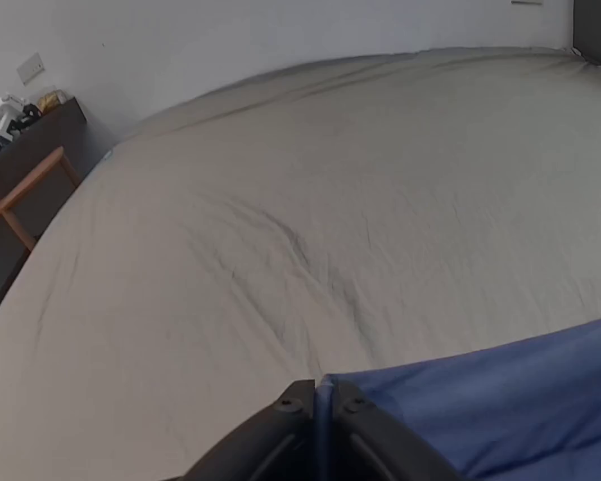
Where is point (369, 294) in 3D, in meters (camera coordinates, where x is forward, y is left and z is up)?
(0.337, -0.074, -0.059)

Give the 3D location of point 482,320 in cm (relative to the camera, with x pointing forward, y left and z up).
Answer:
(27.7, -17.9, -8.0)

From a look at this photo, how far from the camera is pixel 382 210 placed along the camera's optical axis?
0.431 metres

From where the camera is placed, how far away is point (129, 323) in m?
0.394

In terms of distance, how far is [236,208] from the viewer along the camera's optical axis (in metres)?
0.519

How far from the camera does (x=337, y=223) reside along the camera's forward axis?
43.4 centimetres

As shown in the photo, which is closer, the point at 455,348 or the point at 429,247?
the point at 455,348

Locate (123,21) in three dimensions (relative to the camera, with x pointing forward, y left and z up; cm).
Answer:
(94.7, 71.1, 85.5)

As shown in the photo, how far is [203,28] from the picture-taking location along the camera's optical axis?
1.003m

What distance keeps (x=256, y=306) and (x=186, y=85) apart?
1139 mm

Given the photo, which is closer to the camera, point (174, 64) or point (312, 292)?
point (312, 292)

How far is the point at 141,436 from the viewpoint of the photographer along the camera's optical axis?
0.891ft

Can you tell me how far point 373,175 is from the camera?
500 millimetres

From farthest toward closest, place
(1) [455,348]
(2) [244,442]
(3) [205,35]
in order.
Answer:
(3) [205,35] > (1) [455,348] > (2) [244,442]

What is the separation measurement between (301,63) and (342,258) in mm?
1010

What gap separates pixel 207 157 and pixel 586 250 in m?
0.738

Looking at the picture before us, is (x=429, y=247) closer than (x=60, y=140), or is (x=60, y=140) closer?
(x=429, y=247)

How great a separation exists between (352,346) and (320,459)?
21.8 centimetres

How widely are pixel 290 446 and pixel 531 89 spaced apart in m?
0.962

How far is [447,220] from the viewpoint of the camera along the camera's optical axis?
38.7cm

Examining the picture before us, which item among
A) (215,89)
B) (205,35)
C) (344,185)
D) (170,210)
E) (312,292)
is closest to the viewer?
(312,292)

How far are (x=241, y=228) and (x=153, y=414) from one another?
286 millimetres

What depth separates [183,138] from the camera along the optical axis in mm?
861
